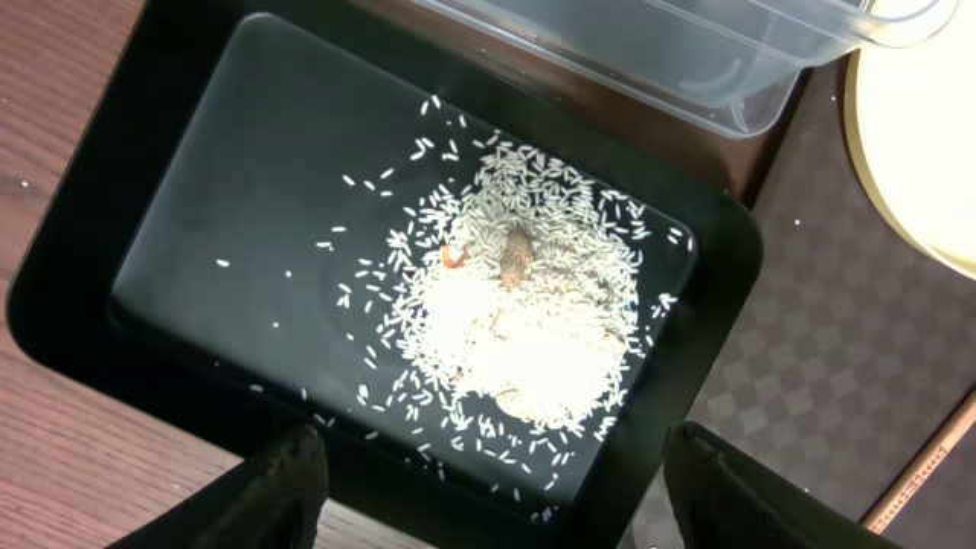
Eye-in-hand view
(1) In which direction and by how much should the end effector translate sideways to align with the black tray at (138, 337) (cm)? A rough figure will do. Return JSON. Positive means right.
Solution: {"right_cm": -17}
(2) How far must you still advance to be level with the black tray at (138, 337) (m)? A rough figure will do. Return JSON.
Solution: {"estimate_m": 0.13}
